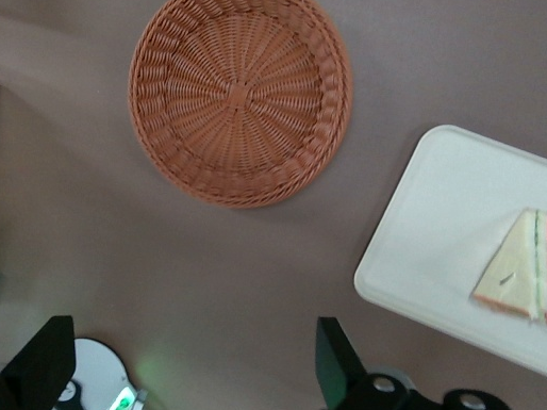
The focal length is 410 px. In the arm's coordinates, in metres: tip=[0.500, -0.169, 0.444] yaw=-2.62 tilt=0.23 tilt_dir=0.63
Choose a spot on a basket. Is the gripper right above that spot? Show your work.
Basket: pixel (242, 77)
Spot straight below the gripper: (288, 171)
Offset right in the image ≈ -0.066 m
Offset up in the image ≈ 0.126 m
Image right, in the arm's axes = (cos(yaw), sin(yaw)) = (cos(-2.62), sin(-2.62)) = (-0.867, -0.498)
Image up, in the arm's axes = (-sin(yaw), cos(yaw)) = (0.498, -0.867)
Move = offset right · image right + offset up · image up = -0.066 · (-0.867, -0.498) + 0.126 · (0.498, -0.867) = (0.120, -0.076) m
New position = tip + move = (0.500, -0.169) + (0.120, -0.076) = (0.620, -0.245) m
Distance to move = √(0.120² + (-0.076)²) = 0.142 m
Lined up (within 0.02 m)? 0.142 ≥ 0.02, so no
